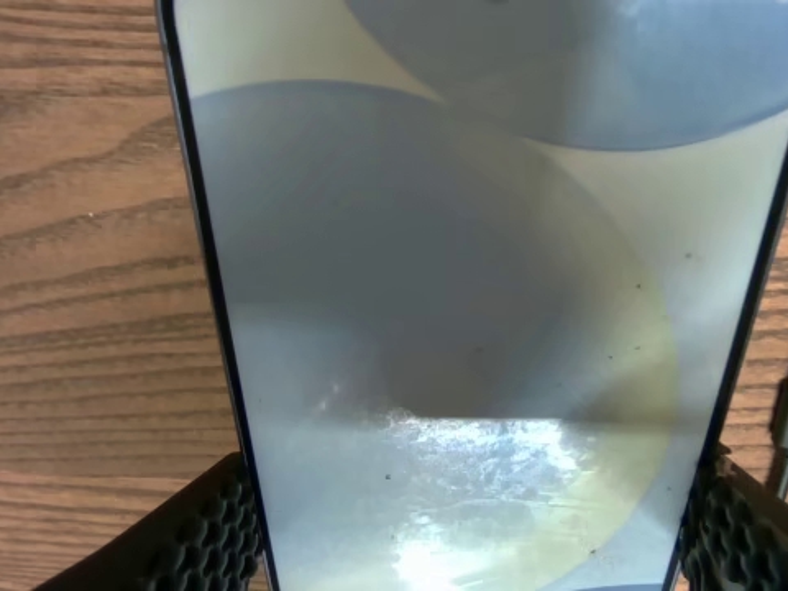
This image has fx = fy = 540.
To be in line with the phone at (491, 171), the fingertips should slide 0.5 centimeters right.
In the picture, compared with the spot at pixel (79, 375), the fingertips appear lower.
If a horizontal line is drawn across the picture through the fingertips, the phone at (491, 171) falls above it.
